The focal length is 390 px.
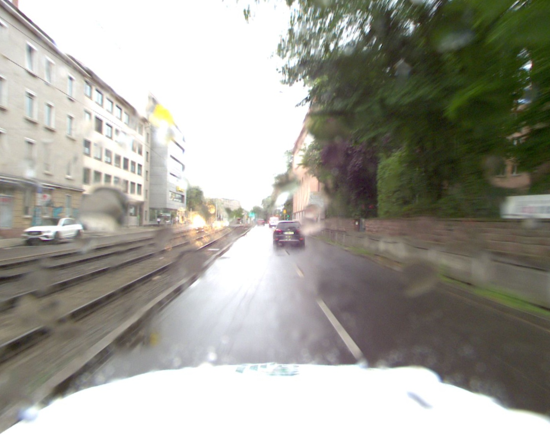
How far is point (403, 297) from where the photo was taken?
7.52 meters

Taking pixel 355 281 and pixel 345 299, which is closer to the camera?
pixel 345 299

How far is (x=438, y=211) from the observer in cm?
1530

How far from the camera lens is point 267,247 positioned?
2083 cm

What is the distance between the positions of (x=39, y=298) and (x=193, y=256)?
26.2 feet

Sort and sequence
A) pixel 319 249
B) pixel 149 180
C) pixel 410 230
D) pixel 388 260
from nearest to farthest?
pixel 388 260, pixel 410 230, pixel 319 249, pixel 149 180

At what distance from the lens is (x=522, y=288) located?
6.58 m

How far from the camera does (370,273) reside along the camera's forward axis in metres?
10.8

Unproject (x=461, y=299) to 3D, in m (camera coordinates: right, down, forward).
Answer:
(3.44, 1.50, 7.36)

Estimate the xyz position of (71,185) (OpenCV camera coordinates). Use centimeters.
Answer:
(-1766, -275, 3318)

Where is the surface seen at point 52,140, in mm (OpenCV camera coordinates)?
(-17555, -5975, 30122)

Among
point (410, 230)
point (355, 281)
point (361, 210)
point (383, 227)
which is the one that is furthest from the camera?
point (361, 210)

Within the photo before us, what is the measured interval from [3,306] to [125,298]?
1944 millimetres

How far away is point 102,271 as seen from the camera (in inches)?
410

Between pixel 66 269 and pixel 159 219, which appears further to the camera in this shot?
pixel 159 219

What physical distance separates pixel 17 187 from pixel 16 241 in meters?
4.25

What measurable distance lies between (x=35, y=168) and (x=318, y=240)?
21.0m

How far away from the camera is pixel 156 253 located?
52.2 feet

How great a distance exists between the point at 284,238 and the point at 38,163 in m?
19.9

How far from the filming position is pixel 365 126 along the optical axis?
1451cm

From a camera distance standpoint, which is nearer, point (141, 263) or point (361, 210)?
point (141, 263)

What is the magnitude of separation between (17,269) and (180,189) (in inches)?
2500

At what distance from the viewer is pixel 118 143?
4924cm
